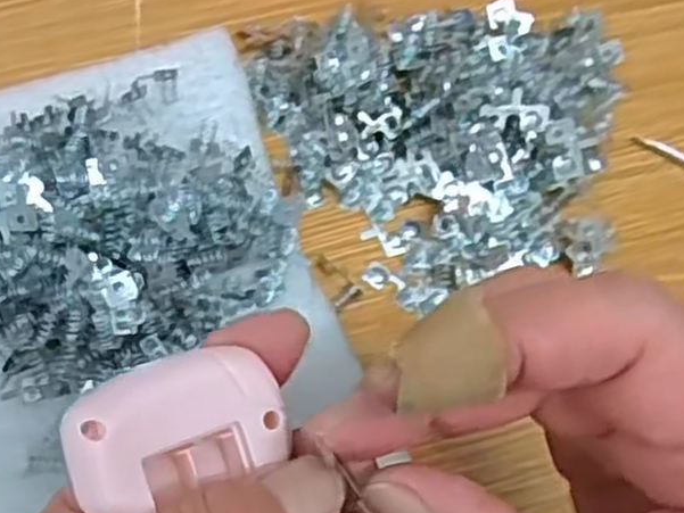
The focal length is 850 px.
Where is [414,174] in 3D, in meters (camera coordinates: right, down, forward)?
(0.021, -0.027, 0.323)

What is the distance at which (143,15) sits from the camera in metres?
0.33

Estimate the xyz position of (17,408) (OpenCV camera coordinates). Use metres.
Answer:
(-0.100, 0.046, 0.247)

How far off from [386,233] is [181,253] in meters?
0.08

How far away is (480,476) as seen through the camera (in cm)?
27.7

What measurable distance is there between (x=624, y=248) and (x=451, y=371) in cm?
18.5

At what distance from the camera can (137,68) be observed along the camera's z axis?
0.31 meters

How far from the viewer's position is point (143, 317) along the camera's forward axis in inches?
9.91

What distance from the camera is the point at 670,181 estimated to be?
353 millimetres

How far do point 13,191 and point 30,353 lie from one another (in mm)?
52

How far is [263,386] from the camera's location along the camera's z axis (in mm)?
199

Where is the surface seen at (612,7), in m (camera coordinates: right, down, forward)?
(0.097, -0.093, 0.392)

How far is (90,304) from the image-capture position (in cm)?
24.6

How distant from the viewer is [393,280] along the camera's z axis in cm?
31.1

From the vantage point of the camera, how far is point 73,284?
0.803ft
